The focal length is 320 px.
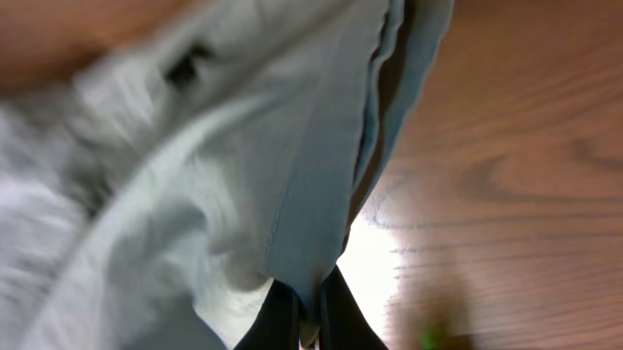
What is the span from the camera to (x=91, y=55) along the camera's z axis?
1.067 feet

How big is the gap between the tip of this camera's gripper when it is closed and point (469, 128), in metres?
0.222

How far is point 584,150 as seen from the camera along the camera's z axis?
24.2 cm

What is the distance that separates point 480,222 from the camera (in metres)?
0.273

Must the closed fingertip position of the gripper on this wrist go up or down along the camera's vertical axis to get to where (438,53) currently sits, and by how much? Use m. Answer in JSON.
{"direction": "up", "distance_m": 0.130}

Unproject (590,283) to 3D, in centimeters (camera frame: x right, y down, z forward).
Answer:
(23.7, 9.3, 26.4)

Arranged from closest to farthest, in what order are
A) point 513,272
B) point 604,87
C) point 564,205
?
point 604,87 → point 564,205 → point 513,272

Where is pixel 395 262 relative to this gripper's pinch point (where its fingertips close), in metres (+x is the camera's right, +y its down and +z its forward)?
(0.083, 0.049, 0.205)

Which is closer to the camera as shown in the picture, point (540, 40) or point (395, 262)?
point (540, 40)

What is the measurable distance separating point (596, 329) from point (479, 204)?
0.148m

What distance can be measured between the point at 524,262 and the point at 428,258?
7.9 cm

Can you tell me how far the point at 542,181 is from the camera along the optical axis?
0.833 ft

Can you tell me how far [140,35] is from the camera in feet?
1.006

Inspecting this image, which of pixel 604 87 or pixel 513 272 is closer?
pixel 604 87

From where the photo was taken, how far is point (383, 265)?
0.997 ft

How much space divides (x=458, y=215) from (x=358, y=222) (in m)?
0.088

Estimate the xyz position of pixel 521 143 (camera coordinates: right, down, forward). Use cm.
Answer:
(17.1, -2.4, 25.2)

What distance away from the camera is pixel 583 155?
24.3 centimetres

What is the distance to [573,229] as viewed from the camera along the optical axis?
25.7 centimetres

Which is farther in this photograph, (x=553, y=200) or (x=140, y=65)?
(x=140, y=65)

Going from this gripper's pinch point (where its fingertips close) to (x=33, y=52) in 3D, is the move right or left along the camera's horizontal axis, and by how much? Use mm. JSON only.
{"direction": "left", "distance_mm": 299}

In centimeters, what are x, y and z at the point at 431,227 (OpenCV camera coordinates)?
(11.1, 4.9, 28.4)

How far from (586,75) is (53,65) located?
49.6 centimetres

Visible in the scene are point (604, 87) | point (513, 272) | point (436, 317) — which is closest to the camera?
point (604, 87)

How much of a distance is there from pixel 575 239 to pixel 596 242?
0.047 feet

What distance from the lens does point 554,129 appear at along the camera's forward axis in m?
0.244

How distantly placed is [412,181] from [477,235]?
0.075 m
